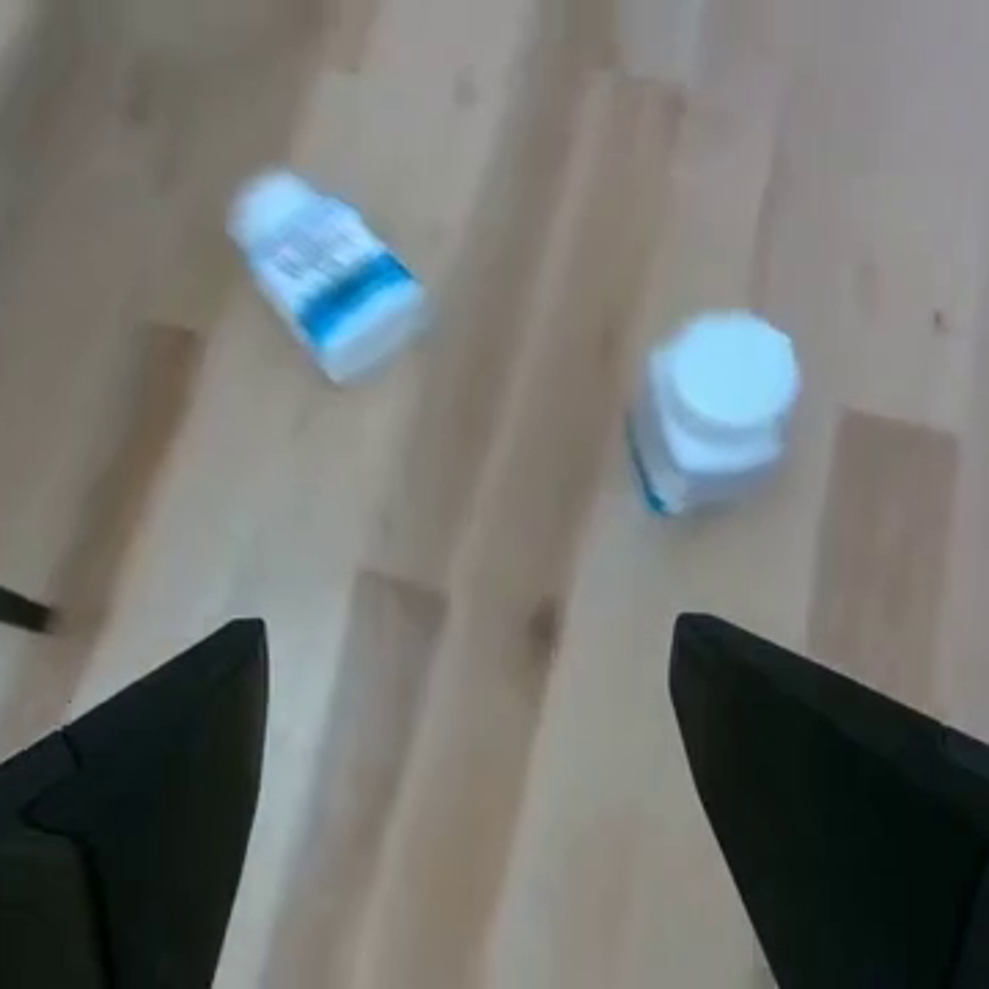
<question>In the camera image, does the white cap near (278, 193) fail to be on the gripper's left?
[a] yes
[b] no</question>
<answer>b</answer>
<question>Taking min over x of the image's centre point and the small pale-capped medicine bottle near (344, 292), which would be picked, the object or the centre?
[a] the object
[b] the centre</question>
<answer>a</answer>
